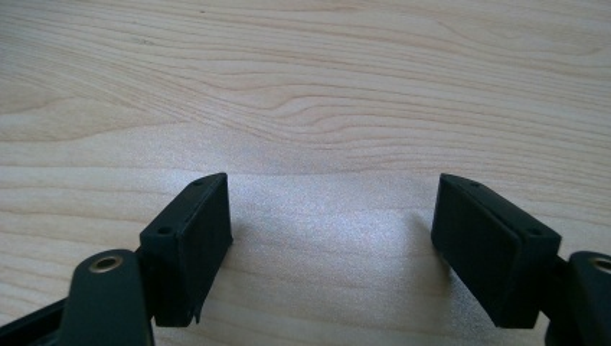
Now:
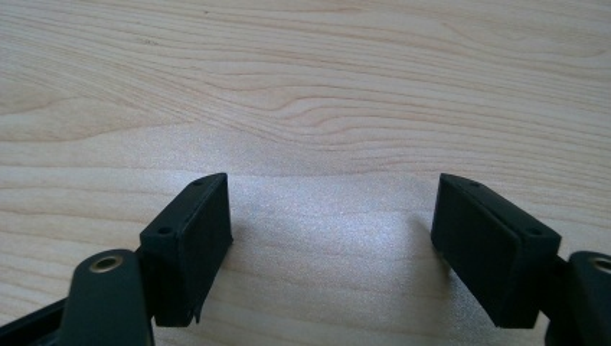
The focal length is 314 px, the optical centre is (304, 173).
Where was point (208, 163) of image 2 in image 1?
[204, 162]
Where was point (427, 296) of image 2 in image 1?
[422, 293]
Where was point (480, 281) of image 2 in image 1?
on the gripper
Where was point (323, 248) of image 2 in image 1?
[319, 246]
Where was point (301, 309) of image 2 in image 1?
[297, 306]
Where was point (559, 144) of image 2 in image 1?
[554, 142]
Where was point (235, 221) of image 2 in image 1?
[233, 220]
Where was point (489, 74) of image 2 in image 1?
[484, 72]
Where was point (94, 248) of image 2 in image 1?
[90, 247]
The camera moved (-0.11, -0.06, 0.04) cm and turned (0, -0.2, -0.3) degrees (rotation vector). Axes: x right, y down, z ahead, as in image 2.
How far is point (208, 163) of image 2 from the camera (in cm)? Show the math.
In image 1: (204, 162)
Lens distortion: small
With the camera's turn undone = (204, 162) rotated by (0, 0.2, 0.3) degrees = (205, 161)
Shift in x = 205 - 208 = -3 px, too small to triangulate
Depth ≈ 11.8 cm
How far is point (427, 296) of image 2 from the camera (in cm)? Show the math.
In image 1: (422, 293)
Lens distortion: small
With the camera's turn undone = (422, 293) rotated by (0, 0.2, 0.3) degrees = (423, 294)
Shift in x = 423 - 427 = -4 px, too small to triangulate
Depth ≈ 9.4 cm
